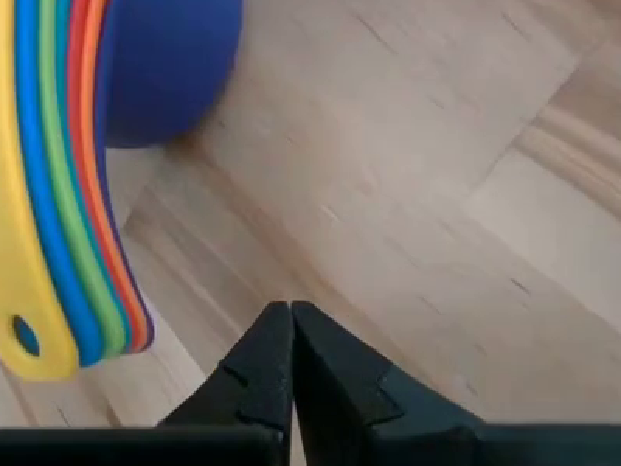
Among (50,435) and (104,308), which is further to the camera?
(104,308)

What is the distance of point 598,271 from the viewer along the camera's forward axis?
10.9 cm

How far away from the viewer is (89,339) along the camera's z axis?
0.101 meters

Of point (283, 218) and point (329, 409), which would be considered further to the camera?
point (283, 218)

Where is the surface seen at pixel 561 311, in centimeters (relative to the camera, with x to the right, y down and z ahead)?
(5.2, 1.6, 11.2)

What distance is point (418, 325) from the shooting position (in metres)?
0.126

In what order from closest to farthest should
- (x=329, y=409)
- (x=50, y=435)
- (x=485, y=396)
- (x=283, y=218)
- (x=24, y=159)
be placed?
(x=50, y=435) < (x=329, y=409) < (x=24, y=159) < (x=485, y=396) < (x=283, y=218)

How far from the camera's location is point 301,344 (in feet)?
0.283

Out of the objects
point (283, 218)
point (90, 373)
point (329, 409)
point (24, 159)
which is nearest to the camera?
point (329, 409)

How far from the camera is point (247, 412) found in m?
0.060

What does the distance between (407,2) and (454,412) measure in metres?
0.104

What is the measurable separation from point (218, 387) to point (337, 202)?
79 mm

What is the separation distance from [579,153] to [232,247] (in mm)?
93

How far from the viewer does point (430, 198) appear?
12.5cm

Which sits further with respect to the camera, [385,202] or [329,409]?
[385,202]

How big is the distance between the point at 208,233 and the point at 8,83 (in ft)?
0.255

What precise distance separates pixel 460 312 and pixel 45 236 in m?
0.093

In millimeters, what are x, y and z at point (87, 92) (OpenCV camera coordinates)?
(-47, -29, 100)

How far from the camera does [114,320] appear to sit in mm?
103

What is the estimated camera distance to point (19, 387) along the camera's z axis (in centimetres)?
20.9

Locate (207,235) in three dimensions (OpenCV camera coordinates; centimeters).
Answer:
(-3.3, 0.1, 15.9)

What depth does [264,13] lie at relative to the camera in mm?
151

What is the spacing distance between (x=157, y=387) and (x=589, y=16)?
15.7 cm
